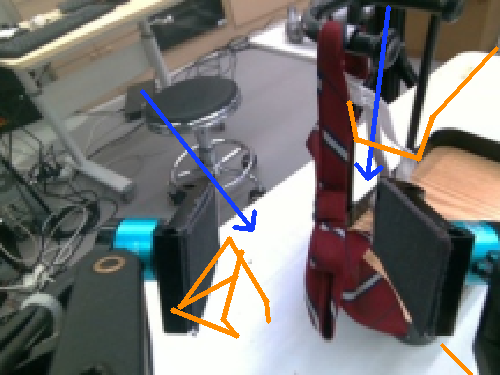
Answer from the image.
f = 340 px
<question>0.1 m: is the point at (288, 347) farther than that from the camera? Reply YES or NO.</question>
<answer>YES</answer>
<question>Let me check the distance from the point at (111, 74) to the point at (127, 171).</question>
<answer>0.46 m</answer>
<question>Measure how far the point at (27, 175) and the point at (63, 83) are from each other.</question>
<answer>0.55 m</answer>
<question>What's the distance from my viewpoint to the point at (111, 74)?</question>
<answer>1.61 m</answer>
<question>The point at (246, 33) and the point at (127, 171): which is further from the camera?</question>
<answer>The point at (246, 33)</answer>
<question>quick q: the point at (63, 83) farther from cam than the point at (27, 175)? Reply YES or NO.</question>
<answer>NO</answer>
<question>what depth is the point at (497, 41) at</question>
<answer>1.77 m</answer>
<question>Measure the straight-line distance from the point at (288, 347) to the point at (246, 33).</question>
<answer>2.85 m</answer>
